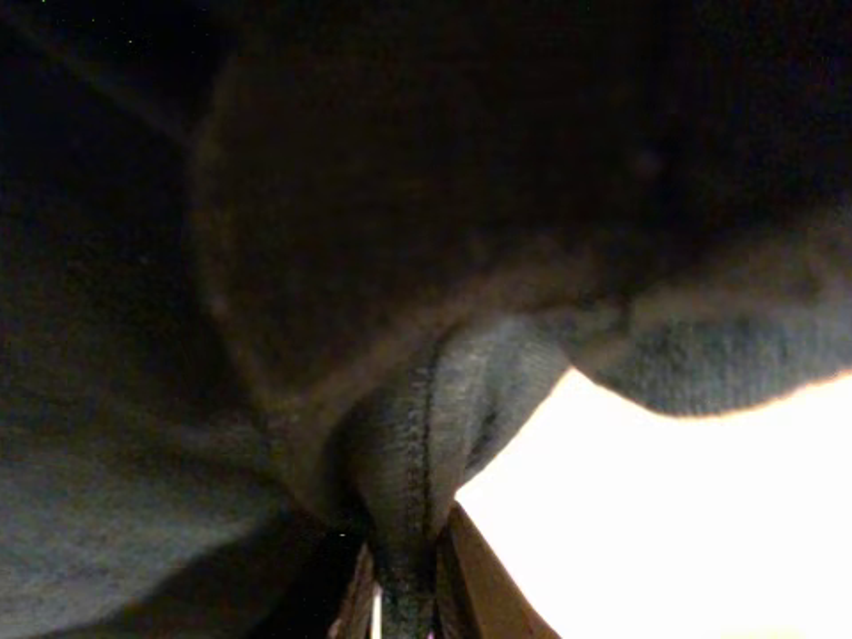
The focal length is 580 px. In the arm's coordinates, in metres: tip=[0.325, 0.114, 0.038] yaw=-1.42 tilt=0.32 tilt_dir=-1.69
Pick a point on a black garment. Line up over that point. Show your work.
Black garment: at (639, 192)
Where the gripper would land: (401, 528)
Error right in the image ≈ 0.074 m
Error up in the image ≈ 0.036 m
Image right, in the arm's axes = (cos(yaw), sin(yaw)) = (cos(-1.42), sin(-1.42)) = (0.150, -0.989)
Image up, in the arm's axes = (-sin(yaw), cos(yaw)) = (0.989, 0.150)
Move = error right × image right + error up × image up = 0.074 × (0.150, -0.989) + 0.036 × (0.989, 0.150) = (0.047, -0.068) m
New position = tip + move = (0.325, 0.114) + (0.047, -0.068) = (0.372, 0.046) m
Length of the move = √(0.047² + (-0.068)²) = 0.083 m
Lined up to begin with (within 0.02 m)? 0.083 ≥ 0.02, so no
